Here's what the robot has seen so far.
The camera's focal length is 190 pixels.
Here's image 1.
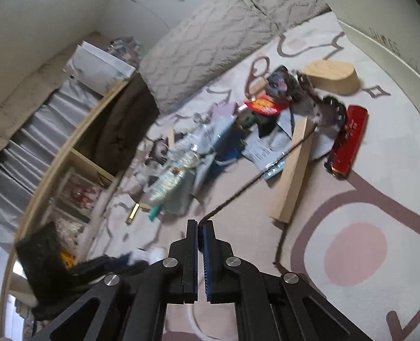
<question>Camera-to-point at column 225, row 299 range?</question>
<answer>approximately 6.4 centimeters</answer>
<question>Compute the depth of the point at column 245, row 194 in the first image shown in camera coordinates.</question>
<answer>approximately 19.9 centimeters</answer>
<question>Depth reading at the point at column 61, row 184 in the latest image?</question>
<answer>approximately 62.3 centimeters</answer>
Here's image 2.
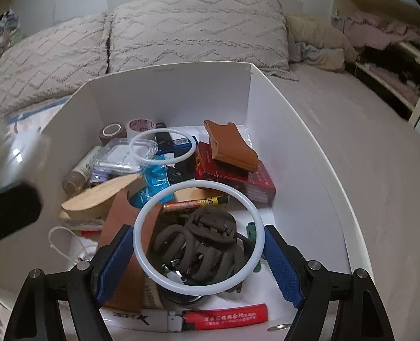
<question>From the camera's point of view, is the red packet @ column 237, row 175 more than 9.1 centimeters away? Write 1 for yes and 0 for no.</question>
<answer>1</answer>
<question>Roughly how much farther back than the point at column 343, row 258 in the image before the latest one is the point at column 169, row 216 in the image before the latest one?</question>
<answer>approximately 20.9 centimeters</answer>
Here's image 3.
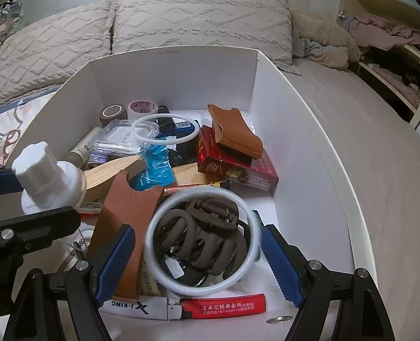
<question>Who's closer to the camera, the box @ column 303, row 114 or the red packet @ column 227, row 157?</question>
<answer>the box</answer>
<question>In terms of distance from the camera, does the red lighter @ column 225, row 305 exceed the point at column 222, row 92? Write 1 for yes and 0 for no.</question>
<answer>0</answer>
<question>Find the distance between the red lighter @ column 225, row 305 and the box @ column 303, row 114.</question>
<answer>approximately 17.4 centimeters</answer>
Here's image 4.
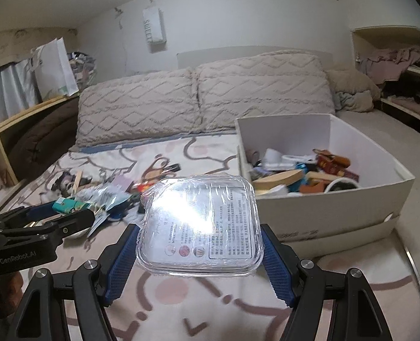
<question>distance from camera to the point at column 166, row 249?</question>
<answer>approximately 9.7 centimeters</answer>
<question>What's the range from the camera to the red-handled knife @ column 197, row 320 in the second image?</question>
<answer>approximately 12.3 centimeters</answer>
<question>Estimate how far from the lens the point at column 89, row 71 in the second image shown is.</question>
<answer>approximately 48.7 centimeters</answer>
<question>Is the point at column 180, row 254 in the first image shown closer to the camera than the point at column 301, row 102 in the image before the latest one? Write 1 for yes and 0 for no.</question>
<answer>1</answer>
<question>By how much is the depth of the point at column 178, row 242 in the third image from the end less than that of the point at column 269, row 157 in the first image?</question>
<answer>5.5 centimeters</answer>
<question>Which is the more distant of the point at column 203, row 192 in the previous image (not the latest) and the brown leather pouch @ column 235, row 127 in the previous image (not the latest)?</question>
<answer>the brown leather pouch @ column 235, row 127 in the previous image (not the latest)</answer>
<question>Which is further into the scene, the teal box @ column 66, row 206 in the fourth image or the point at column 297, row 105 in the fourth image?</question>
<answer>the point at column 297, row 105 in the fourth image</answer>
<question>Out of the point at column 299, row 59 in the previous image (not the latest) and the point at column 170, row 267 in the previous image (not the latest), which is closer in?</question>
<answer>the point at column 170, row 267 in the previous image (not the latest)</answer>
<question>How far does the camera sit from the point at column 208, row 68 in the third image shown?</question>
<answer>approximately 24.9 centimeters</answer>
